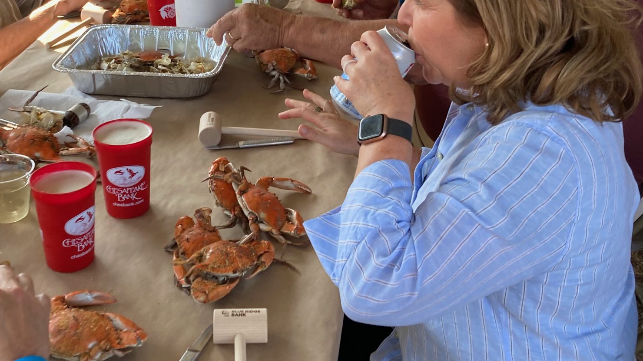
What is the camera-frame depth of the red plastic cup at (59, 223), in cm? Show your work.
Edge pixels: (63, 161), (63, 272)
True size across the view ≈ 20.1 cm
Size in pixels = 272 − 161 = 111 px
Focal length ≈ 760 px
Depth = focal length × true size / size in pixels = 760 × 20.1 / 111 = 137.6 cm
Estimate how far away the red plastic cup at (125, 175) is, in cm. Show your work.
Edge pixels: (123, 119), (123, 219)
True size across the view ≈ 20.1 cm
Size in pixels = 219 − 119 = 100 px
Depth = focal length × true size / size in pixels = 760 × 20.1 / 100 = 152.8 cm
